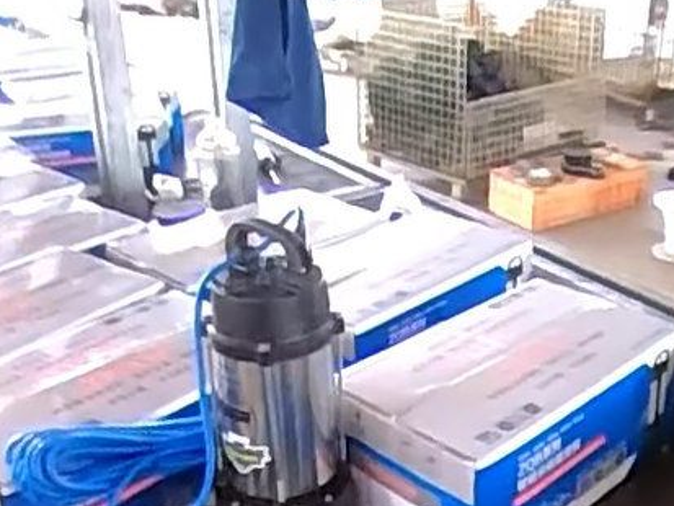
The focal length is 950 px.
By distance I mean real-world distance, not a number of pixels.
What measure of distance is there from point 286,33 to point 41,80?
54.31 inches

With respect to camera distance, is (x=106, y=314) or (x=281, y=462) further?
(x=106, y=314)

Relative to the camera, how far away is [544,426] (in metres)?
0.980

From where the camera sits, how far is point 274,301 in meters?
0.924

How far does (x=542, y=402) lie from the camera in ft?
3.298

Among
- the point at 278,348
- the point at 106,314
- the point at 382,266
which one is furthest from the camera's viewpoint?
the point at 382,266

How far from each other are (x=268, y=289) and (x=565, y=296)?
484mm

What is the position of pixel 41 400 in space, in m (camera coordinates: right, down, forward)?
(-0.320, 0.162, 1.074)

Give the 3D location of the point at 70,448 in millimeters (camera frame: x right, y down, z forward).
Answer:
(-255, 189, 944)

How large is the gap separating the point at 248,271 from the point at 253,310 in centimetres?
5.4

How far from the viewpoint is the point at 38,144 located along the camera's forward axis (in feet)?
6.894

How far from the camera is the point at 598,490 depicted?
42.53 inches

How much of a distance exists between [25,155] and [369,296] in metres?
1.045

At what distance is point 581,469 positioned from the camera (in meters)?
1.043

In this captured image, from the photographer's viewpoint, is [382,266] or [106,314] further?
[382,266]

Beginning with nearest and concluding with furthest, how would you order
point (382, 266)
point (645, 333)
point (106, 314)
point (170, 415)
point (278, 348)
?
1. point (278, 348)
2. point (170, 415)
3. point (645, 333)
4. point (106, 314)
5. point (382, 266)

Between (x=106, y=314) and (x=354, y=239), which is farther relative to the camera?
(x=354, y=239)

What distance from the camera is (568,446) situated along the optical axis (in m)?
1.017

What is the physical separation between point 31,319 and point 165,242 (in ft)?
1.261

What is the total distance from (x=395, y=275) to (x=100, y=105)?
856 mm

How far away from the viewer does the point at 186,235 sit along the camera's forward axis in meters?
1.568

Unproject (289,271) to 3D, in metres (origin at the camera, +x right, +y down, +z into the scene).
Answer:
(-0.045, 0.019, 0.946)

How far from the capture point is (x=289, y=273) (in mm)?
946
